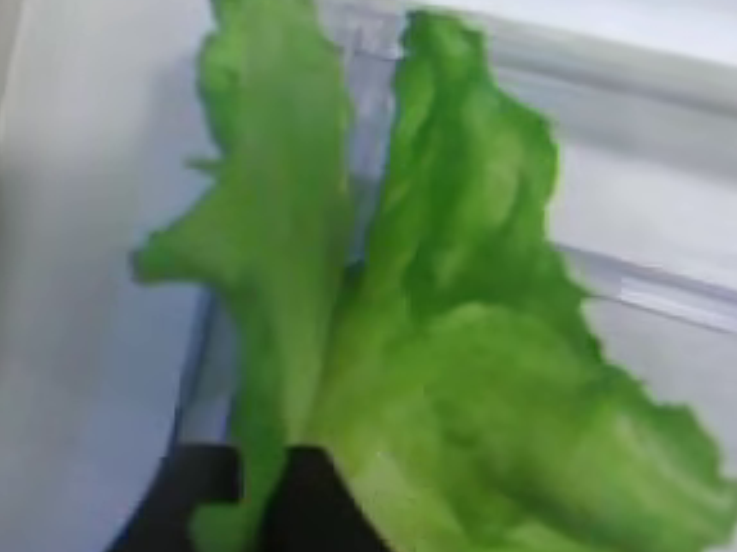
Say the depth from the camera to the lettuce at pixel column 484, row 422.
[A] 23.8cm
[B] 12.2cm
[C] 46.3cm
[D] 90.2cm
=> B
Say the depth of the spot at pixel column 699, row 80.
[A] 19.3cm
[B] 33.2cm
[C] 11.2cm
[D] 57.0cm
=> A
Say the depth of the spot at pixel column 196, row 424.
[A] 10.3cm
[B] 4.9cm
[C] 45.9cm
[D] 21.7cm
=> D
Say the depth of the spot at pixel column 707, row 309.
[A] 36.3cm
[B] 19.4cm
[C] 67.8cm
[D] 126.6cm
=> B
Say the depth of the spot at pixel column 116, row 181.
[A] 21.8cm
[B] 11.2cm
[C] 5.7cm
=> A
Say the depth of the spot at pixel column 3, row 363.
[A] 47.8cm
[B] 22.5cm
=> B
